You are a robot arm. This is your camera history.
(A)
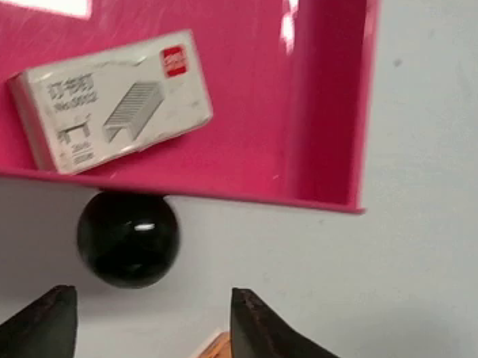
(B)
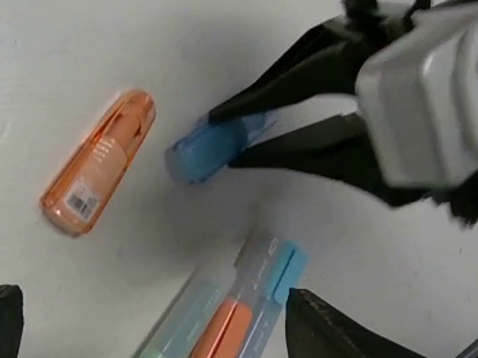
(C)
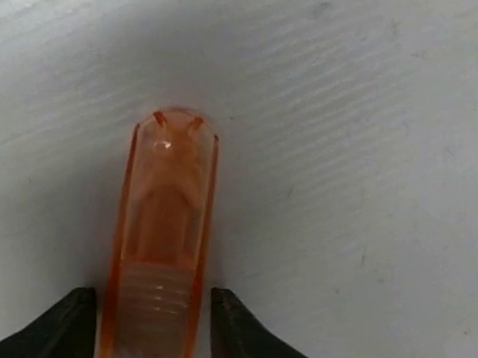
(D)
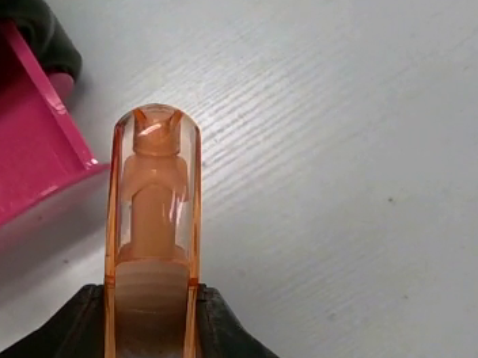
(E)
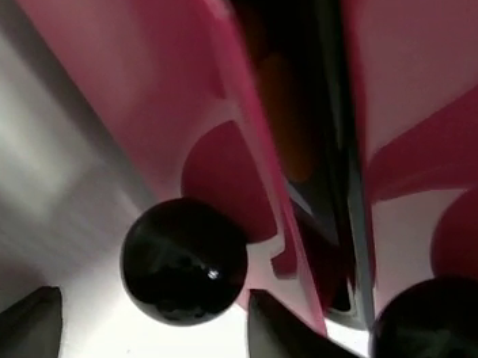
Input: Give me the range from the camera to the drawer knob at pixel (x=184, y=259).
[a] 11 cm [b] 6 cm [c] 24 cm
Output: [a]
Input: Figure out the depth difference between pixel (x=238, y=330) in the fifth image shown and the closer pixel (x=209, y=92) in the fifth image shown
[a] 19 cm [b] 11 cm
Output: [a]
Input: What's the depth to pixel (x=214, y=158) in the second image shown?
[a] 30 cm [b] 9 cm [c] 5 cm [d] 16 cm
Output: [a]
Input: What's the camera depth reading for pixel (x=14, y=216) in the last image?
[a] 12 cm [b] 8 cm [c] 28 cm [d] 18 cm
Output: [a]
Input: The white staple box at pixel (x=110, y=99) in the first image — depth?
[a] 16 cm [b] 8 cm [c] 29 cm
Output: [a]
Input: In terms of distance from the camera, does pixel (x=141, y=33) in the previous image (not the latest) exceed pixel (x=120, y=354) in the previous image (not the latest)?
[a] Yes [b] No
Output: [a]
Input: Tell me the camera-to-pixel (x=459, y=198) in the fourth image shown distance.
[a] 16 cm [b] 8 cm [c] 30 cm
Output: [c]
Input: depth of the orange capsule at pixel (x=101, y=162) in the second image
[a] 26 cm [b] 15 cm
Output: [a]
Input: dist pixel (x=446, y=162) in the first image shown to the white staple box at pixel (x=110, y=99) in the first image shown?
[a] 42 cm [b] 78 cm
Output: [a]
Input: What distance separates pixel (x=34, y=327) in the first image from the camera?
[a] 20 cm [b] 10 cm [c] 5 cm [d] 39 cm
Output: [b]
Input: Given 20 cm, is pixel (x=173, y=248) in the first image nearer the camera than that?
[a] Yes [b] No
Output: [a]
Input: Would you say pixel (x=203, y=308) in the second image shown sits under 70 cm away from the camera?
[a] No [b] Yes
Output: [b]
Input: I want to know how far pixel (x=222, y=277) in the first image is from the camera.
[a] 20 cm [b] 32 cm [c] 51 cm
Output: [b]
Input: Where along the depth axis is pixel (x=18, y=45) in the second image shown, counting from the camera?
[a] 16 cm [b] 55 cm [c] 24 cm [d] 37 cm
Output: [c]
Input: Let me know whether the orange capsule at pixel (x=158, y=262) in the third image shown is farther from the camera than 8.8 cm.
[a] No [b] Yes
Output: [b]
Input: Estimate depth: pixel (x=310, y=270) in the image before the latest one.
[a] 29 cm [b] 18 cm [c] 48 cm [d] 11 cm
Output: [a]
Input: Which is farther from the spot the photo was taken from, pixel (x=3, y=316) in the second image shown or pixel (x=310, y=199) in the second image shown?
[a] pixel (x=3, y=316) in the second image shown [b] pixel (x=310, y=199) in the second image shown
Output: [b]
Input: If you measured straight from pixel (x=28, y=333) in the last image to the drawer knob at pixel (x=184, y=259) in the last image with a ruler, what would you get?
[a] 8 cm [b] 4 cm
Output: [b]
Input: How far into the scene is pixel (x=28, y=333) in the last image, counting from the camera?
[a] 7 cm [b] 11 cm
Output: [b]
